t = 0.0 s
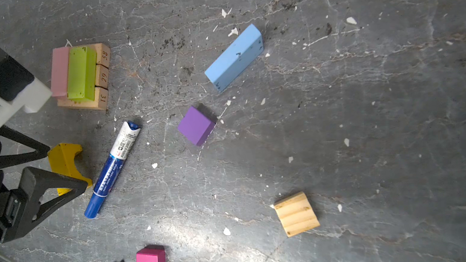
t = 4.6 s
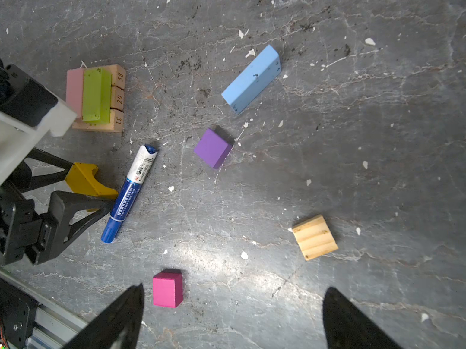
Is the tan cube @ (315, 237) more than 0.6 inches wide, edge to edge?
yep
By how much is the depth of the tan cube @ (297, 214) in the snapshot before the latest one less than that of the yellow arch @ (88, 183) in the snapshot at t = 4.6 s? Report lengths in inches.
2.8 inches
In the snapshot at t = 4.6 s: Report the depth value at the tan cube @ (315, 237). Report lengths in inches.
around 7.1 inches
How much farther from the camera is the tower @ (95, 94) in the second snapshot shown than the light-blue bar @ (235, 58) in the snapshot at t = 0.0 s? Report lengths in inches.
2.2 inches
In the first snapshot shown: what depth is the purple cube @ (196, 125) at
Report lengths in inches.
around 8.4 inches
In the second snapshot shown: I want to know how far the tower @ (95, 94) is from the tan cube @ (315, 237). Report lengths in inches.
around 11.4 inches
